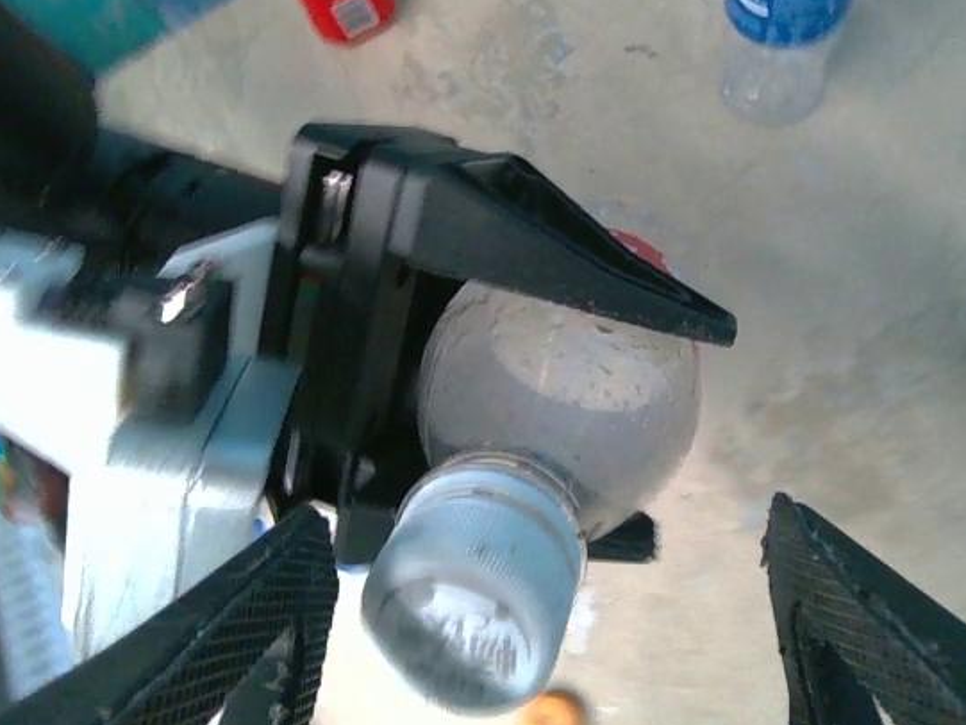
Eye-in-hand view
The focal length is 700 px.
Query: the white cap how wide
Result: 0.029 metres
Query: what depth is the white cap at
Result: 0.095 metres
